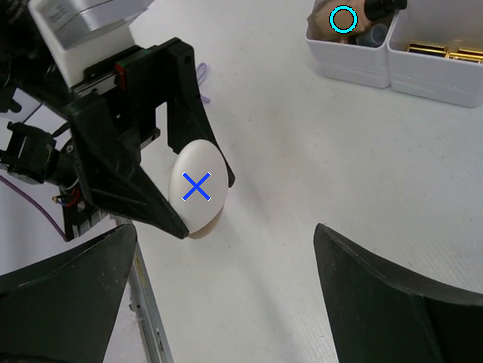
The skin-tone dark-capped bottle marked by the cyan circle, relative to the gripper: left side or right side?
right

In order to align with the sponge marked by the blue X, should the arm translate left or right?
left

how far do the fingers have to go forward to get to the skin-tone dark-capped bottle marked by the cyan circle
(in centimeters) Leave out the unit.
25.7

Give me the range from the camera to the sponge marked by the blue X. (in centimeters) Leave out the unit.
23.4

